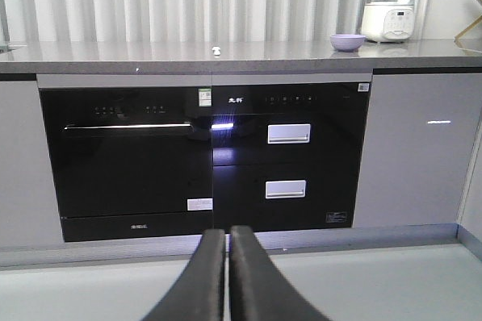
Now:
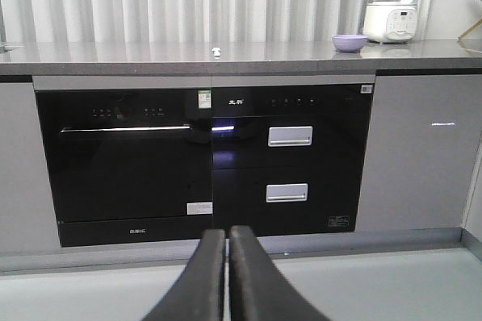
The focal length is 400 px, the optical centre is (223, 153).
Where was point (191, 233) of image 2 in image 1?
[192, 229]
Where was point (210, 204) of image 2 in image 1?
[210, 200]
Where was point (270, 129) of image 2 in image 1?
[269, 127]
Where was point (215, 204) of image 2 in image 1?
[215, 200]
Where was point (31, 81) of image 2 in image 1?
[36, 79]
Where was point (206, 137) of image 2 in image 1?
[206, 134]
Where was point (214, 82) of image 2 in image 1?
[214, 81]
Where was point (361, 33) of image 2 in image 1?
[359, 33]
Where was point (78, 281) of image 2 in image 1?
[81, 276]
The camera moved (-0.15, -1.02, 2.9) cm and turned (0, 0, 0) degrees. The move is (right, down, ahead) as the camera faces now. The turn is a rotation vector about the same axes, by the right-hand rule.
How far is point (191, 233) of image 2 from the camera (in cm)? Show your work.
In image 1: (192, 229)
Lens distortion: small
Without the rotation = (192, 229) rotated by (0, 0, 0) degrees = (192, 229)
Shift in y = 229 - 233 = -4 px, too small to triangulate
Depth by eye ≈ 158.9 cm
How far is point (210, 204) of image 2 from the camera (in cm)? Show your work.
In image 1: (210, 200)
Lens distortion: small
Without the rotation = (210, 200) rotated by (0, 0, 0) degrees = (210, 200)
Shift in y = 200 - 204 = -4 px, too small to triangulate
Depth by eye ≈ 154.7 cm
